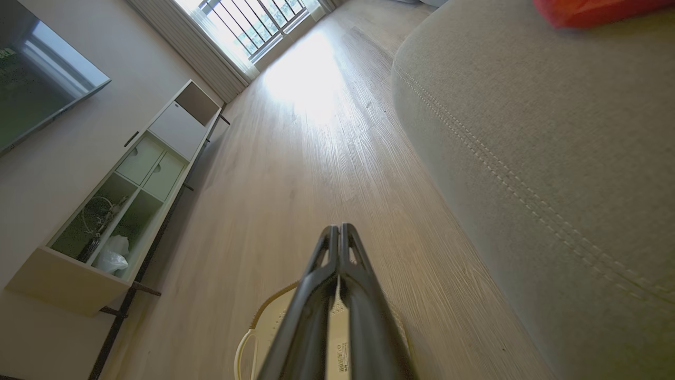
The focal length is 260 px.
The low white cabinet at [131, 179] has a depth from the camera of 4.4 ft.
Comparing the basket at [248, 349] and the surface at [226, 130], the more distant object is the surface at [226, 130].
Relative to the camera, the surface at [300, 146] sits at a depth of 4.1 ft.
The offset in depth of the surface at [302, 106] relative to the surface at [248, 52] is -5.4 ft.
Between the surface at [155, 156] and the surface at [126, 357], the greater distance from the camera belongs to the surface at [155, 156].
